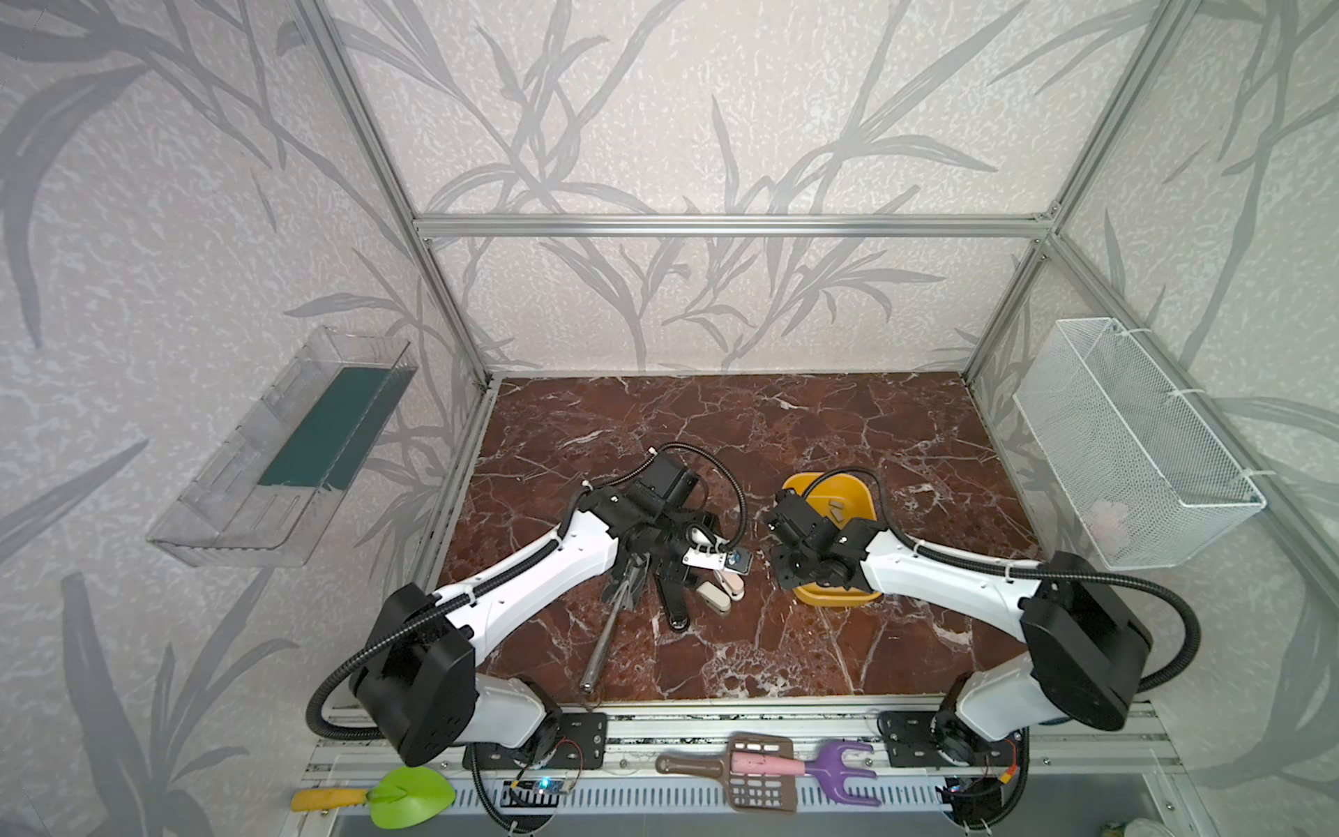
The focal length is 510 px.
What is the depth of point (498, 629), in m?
0.458
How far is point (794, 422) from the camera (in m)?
1.153
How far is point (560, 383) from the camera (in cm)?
123.2
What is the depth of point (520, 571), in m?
0.485
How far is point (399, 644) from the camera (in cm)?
46.2
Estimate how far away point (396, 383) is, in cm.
74.1
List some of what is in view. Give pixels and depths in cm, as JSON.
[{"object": "small circuit board", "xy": [516, 793], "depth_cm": 74.0}, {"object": "green yellow scoop", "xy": [404, 797], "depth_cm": 69.3}, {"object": "purple plastic fork tool", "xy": [833, 771], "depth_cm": 71.4}, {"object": "pink handle tool", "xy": [739, 762], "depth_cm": 70.7}]
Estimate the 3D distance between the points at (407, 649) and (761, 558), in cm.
61.0
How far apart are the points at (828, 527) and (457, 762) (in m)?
0.626
